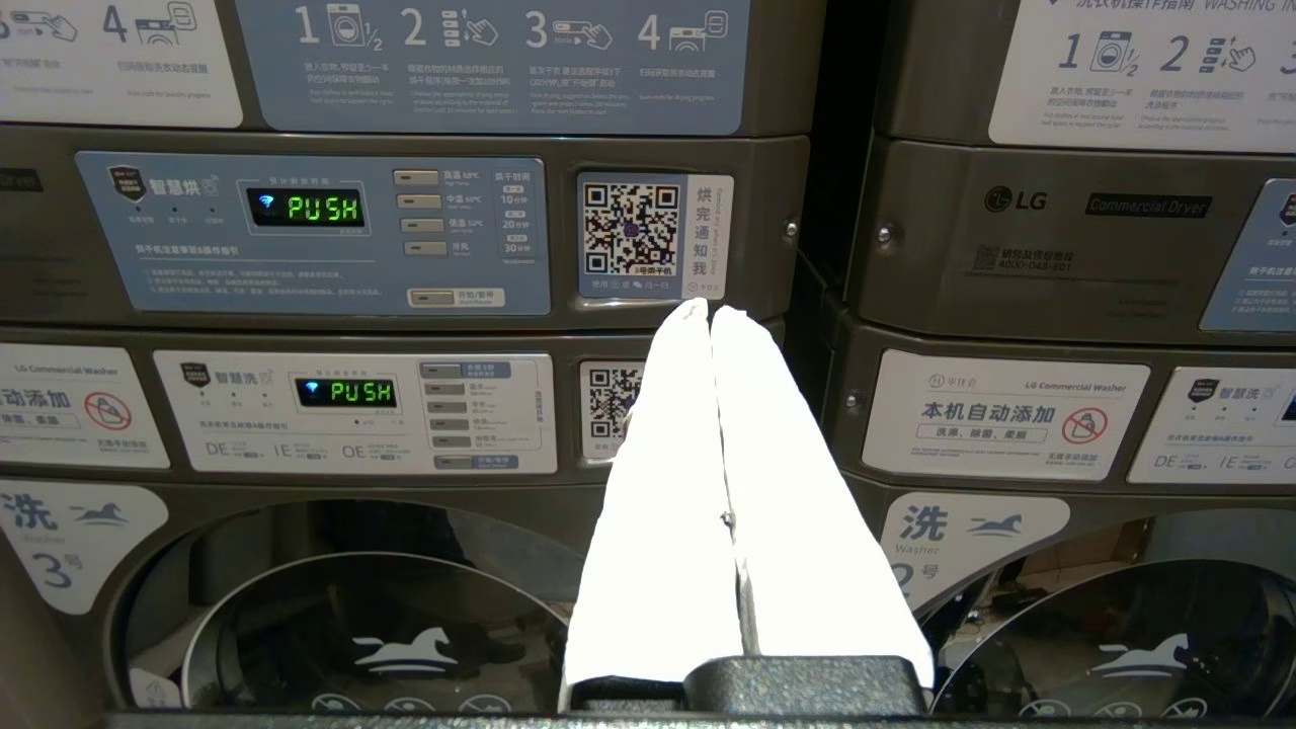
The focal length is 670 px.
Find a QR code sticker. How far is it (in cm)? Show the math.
Location: (632, 211)
Edge pixels: (585, 228), (680, 231)
Size in pixels = √((680 − 585)² + (231 − 228)²) = 95 px
Physical size ≈ 6.2 cm
Depth = focal length × physical size ÷ size in pixels = 670 × 6.2 ÷ 95 = 43.7 cm
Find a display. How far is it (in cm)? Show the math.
Location: (312, 209)
Edge pixels: (249, 207), (361, 207)
Size in pixels = 361 − 249 = 112 px
Physical size ≈ 7.0 cm
Depth = focal length × physical size ÷ size in pixels = 670 × 7.0 ÷ 112 = 41.9 cm
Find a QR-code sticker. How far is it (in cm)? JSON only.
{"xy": [610, 378], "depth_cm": 49.0}
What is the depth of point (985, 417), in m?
0.51
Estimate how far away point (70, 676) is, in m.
0.65
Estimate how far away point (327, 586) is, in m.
0.60
